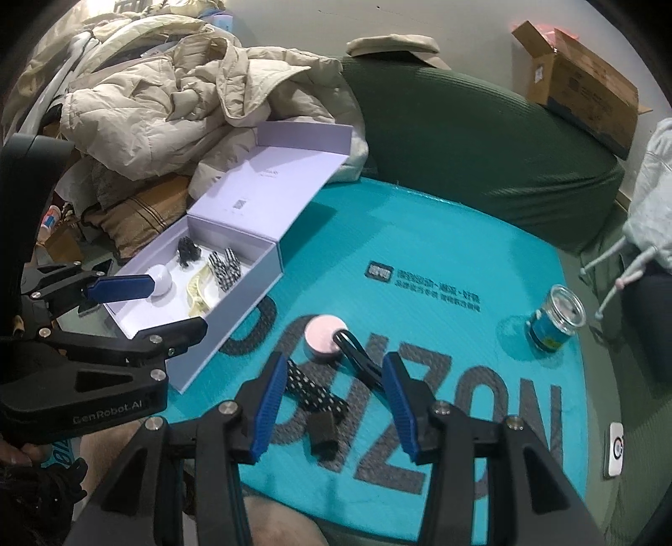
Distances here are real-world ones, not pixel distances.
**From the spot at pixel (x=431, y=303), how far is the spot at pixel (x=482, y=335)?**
Estimated: 3.5 in.

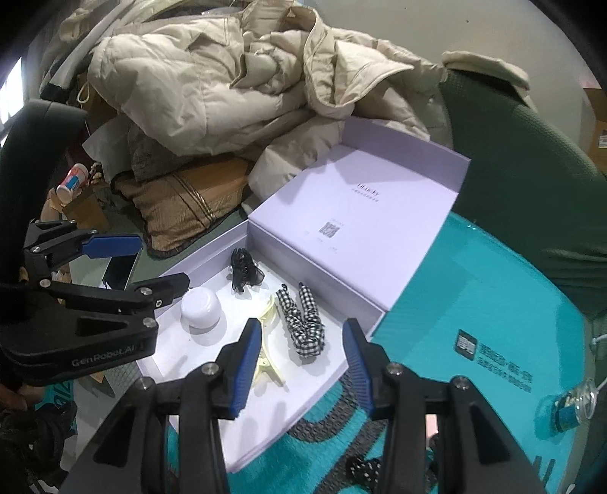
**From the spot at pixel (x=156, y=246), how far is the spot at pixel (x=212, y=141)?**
Estimated: 8.0 in.

